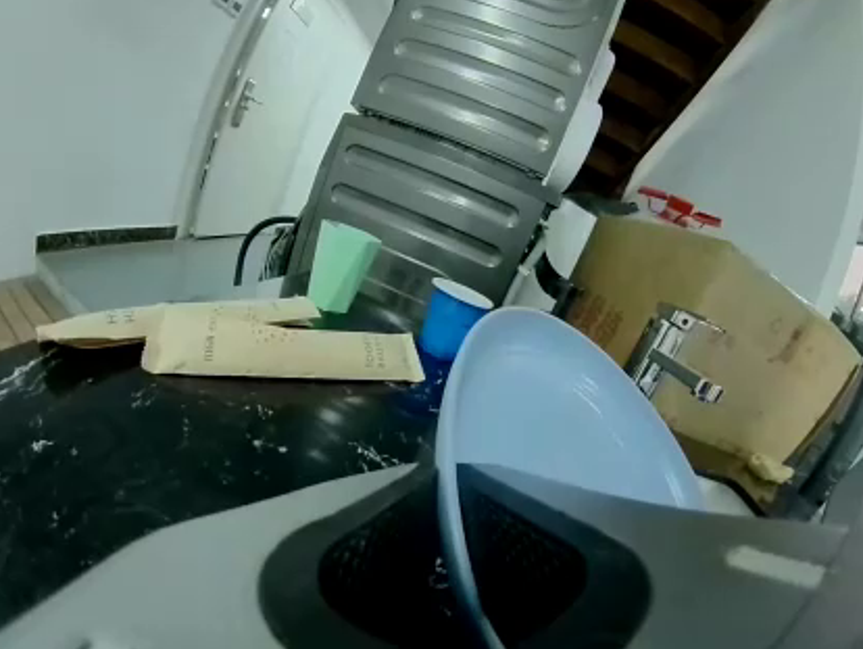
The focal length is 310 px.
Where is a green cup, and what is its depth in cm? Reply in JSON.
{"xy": [342, 266], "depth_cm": 32.3}
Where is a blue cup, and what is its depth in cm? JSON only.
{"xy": [457, 322], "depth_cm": 33.6}
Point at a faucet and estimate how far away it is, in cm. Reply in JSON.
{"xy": [668, 349], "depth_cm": 35.2}
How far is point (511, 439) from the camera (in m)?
0.154
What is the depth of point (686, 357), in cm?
40.8
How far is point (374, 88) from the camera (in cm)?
59.8
